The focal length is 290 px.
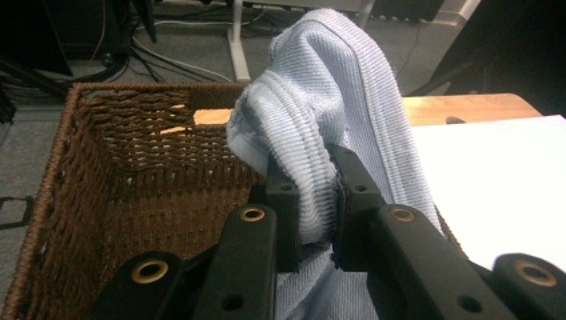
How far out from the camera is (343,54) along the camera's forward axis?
0.360 feet

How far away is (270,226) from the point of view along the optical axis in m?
0.069

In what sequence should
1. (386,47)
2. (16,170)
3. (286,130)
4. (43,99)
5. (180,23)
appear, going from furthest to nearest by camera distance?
(386,47) > (180,23) > (43,99) > (16,170) > (286,130)

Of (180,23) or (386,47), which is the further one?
(386,47)

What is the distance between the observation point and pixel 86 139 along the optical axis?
9.29 inches

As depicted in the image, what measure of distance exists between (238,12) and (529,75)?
1366 mm

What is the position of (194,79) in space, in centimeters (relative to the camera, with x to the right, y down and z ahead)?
(-44.1, -40.5, 143.7)

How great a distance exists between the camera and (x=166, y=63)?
147.6 centimetres

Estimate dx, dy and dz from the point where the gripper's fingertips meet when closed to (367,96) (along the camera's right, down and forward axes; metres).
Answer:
(0.024, -0.033, 0.002)

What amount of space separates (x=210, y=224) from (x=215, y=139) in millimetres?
90

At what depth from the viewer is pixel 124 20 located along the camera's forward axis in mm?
1395

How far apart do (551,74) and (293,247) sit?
4.820 ft

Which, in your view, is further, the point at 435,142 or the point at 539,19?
the point at 539,19

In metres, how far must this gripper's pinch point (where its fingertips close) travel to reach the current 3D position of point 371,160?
0.033

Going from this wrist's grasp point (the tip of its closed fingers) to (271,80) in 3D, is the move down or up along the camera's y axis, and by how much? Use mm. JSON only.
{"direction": "up", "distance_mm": 35}

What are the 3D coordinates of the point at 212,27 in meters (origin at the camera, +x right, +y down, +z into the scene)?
(-0.432, -0.823, 1.778)

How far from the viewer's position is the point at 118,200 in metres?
0.296

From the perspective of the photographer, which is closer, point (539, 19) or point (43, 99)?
point (539, 19)

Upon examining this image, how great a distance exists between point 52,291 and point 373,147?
19.9cm

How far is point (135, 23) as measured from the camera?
1.602 metres

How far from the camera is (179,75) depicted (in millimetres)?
1435

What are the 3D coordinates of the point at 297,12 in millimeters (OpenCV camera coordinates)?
(101, -1077, 2096)

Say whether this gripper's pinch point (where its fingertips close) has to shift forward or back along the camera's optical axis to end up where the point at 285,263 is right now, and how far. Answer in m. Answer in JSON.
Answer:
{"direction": "back", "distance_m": 0.031}

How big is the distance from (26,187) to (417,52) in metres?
2.320

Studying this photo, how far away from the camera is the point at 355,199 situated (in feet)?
0.260

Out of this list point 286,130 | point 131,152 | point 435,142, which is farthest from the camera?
point 435,142

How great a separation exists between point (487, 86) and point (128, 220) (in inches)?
66.00
